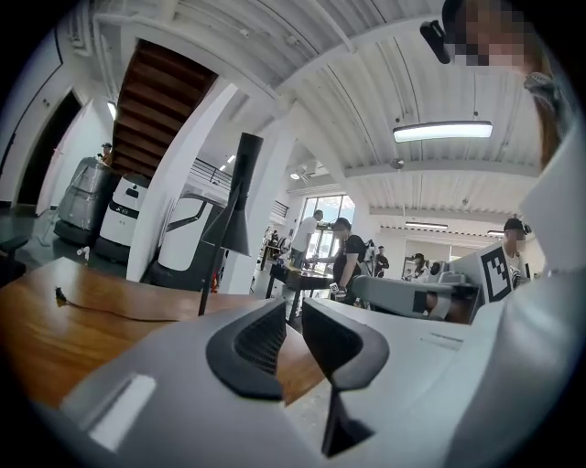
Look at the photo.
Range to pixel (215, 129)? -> around 5.00 meters
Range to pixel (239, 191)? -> around 0.28 meters
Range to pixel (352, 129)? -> around 1.61 meters
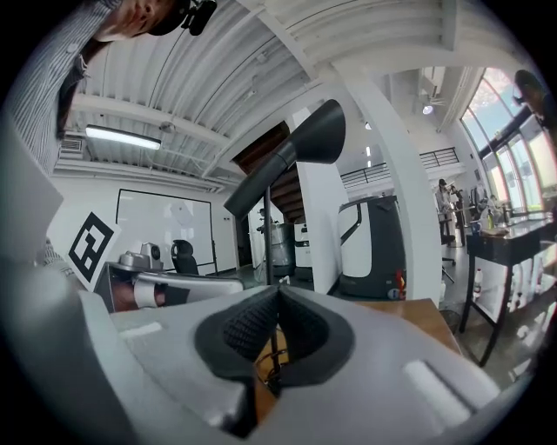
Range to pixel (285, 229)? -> around 2.54 meters
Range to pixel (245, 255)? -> around 3.81 meters
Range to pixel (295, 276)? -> around 2.15 meters
